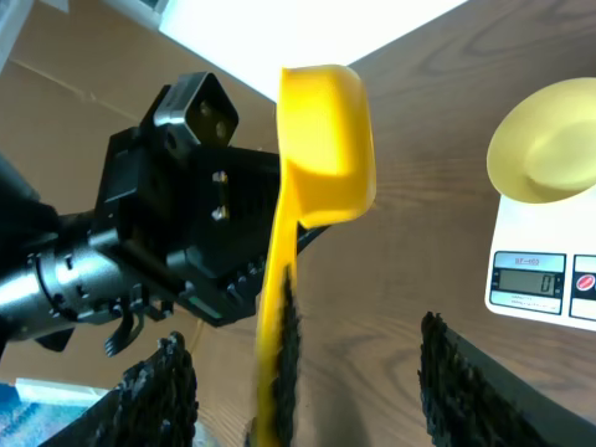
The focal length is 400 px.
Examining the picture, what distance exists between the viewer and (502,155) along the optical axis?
396 mm

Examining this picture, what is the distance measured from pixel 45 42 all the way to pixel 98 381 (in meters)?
0.722

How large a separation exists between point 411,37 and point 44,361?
0.950 meters

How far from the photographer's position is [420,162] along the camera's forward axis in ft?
1.920

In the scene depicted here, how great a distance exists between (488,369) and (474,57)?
604mm

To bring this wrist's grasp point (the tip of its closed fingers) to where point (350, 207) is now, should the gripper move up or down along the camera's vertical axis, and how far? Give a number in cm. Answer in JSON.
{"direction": "up", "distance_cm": 4.0}

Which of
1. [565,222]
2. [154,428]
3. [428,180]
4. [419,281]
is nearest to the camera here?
[154,428]

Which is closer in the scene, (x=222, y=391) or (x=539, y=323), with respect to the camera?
(x=539, y=323)

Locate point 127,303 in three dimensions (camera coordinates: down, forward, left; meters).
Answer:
(0.038, 0.192, 0.082)

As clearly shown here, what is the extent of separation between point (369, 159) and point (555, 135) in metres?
0.339

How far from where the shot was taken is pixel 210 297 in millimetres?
187

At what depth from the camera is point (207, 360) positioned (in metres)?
0.888

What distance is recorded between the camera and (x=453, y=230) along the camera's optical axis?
49.6 centimetres

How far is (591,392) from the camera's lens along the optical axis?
331 millimetres

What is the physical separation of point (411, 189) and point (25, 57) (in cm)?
79.2

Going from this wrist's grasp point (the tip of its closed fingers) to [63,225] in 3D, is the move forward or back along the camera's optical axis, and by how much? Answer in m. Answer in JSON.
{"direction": "forward", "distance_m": 0.105}

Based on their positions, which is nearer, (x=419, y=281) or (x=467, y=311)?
(x=467, y=311)

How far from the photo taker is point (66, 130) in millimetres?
828

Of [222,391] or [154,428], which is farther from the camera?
[222,391]

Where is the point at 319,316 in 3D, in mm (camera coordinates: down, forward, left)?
(147, 641, -35)

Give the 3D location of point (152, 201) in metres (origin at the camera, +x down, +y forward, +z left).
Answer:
(-0.009, 0.166, 0.060)

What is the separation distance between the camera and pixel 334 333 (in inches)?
23.64

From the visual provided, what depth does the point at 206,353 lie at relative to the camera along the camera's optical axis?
2.963 feet

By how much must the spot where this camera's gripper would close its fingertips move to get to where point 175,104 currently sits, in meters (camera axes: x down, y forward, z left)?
(-0.097, 0.117, 0.063)

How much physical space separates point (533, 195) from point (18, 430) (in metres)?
0.988

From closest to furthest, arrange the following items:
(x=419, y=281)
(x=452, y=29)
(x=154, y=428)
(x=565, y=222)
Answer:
1. (x=154, y=428)
2. (x=565, y=222)
3. (x=419, y=281)
4. (x=452, y=29)

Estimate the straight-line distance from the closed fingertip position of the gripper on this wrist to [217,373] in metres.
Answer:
0.807
